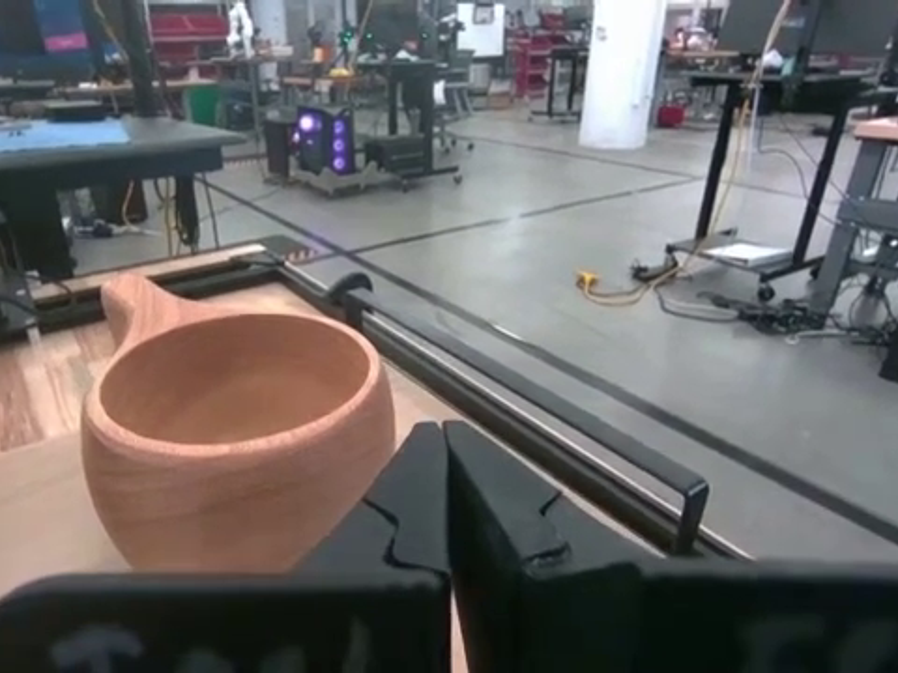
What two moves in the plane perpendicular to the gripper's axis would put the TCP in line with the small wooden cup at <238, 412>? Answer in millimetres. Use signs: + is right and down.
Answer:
[-60, 46]
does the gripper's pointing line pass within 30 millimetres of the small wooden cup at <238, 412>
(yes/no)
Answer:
No
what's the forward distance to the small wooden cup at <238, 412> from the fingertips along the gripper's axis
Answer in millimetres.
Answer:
100
